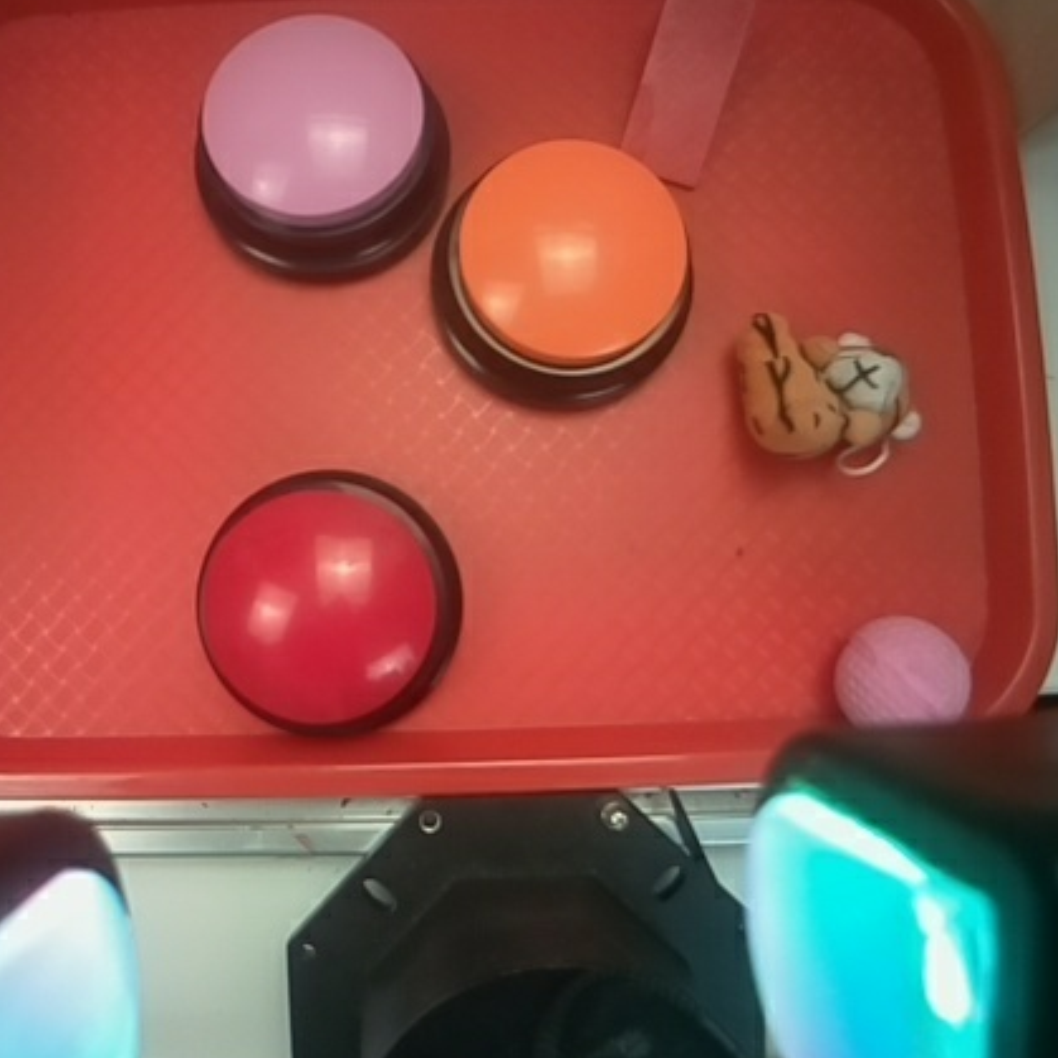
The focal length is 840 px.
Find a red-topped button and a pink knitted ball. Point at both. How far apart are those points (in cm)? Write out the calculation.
Red-topped button: at (324, 602), depth ≈ 24.9 cm
Pink knitted ball: at (902, 672), depth ≈ 25.2 cm
Offset across the image ≈ 17.9 cm
Depth offset = 25.2 - 24.9 = 0.3 cm
Straight-line distance = sqrt(offset across the image^2 + depth offset^2) = sqrt(17.9^2 + 0.3^2) = 17.9 cm
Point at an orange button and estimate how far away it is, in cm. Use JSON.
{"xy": [574, 261], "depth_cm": 25.6}
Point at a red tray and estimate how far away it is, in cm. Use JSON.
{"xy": [39, 455], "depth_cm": 28.3}
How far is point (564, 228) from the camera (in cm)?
25.5
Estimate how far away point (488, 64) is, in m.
0.293
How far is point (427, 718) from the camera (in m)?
0.282
